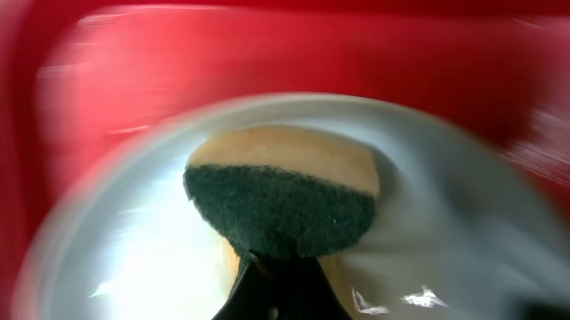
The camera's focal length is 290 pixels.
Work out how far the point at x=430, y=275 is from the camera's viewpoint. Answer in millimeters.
That's 101 mm.
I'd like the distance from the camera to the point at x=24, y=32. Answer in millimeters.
The depth is 84 mm.
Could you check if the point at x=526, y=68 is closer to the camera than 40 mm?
no
